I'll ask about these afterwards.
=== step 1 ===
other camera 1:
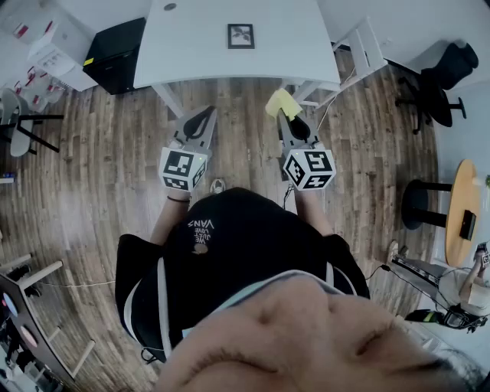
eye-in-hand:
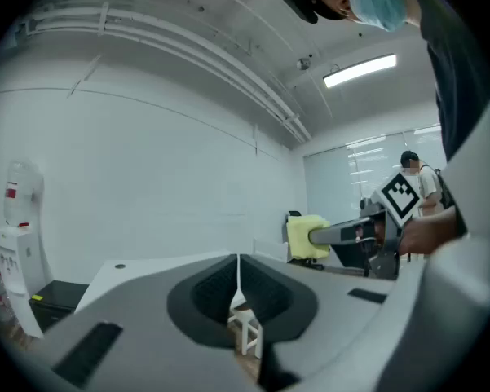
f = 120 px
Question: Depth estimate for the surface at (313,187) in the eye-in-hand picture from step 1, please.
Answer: 264cm

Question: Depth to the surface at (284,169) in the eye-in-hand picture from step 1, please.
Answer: 268cm

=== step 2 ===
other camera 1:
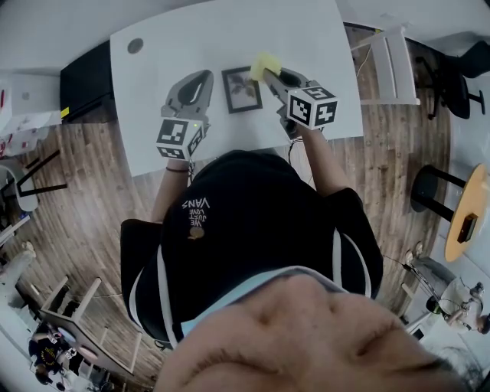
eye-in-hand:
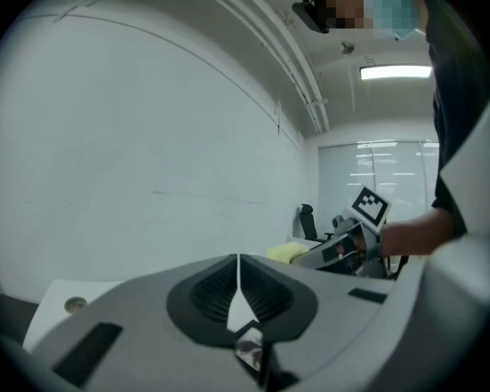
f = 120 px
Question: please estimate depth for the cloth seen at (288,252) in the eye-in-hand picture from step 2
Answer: 19cm

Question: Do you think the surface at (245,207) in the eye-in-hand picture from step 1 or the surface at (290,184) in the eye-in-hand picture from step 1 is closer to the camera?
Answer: The surface at (245,207) in the eye-in-hand picture from step 1

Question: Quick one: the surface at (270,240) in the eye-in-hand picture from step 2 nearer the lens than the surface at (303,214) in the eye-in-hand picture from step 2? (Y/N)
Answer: Y

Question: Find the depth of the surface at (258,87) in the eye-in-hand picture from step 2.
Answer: 132cm

